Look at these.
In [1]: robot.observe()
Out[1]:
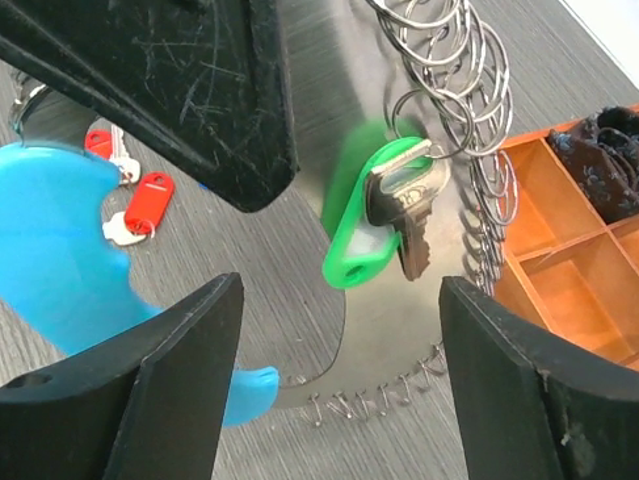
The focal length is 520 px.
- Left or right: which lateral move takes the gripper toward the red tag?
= left
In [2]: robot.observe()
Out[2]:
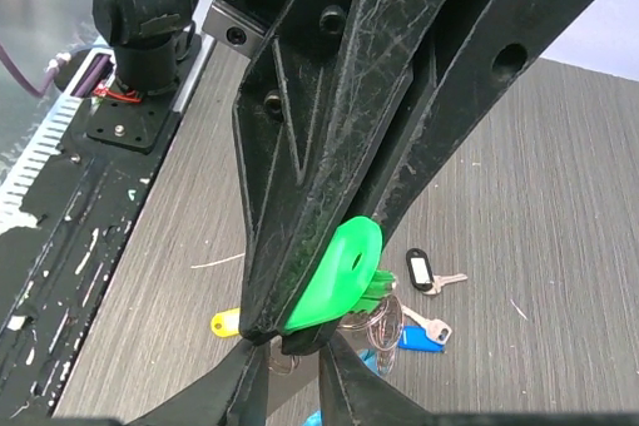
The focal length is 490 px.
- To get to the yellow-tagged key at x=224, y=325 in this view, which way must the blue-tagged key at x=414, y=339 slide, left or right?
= left
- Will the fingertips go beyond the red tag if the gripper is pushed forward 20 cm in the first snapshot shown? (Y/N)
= Y.
